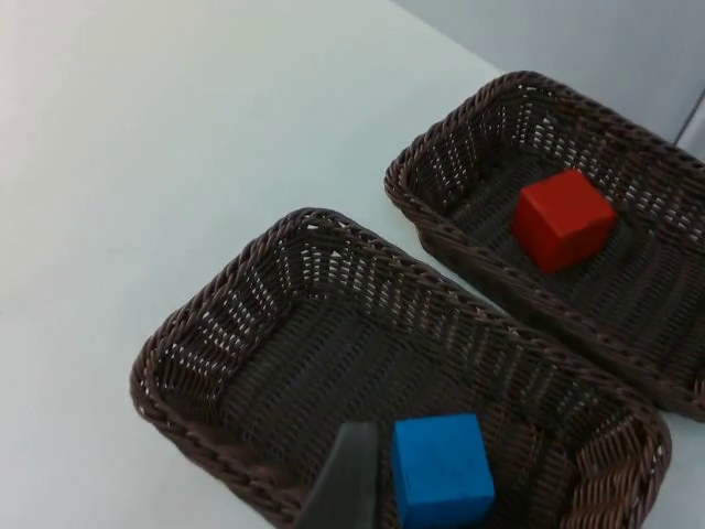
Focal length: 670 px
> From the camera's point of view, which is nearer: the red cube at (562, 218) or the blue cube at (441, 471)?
The blue cube
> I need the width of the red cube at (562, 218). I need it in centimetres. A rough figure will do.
7 centimetres
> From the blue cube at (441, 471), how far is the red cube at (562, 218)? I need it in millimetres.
206 millimetres
